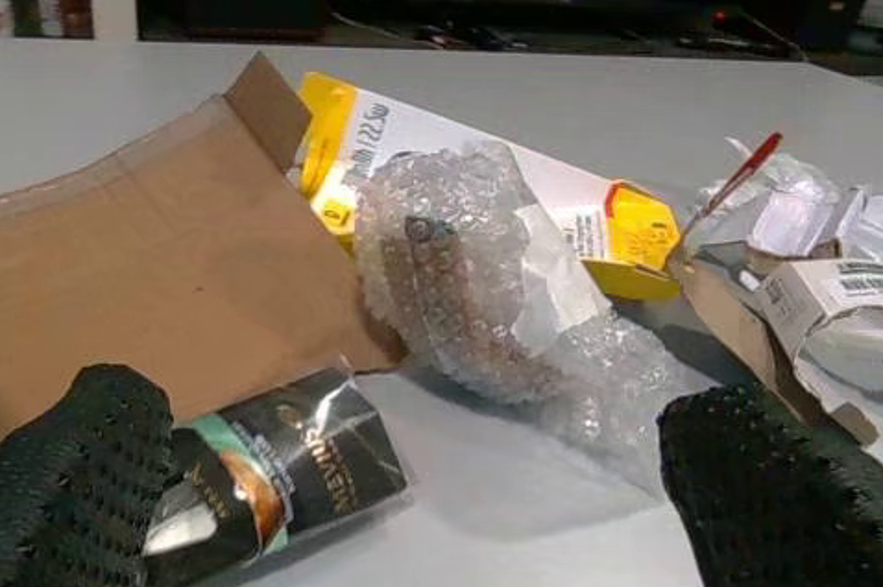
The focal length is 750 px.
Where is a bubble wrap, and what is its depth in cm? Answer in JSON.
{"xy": [483, 288], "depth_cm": 23.4}
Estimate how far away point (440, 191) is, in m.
0.244
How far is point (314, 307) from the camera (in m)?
0.286
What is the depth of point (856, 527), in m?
0.065
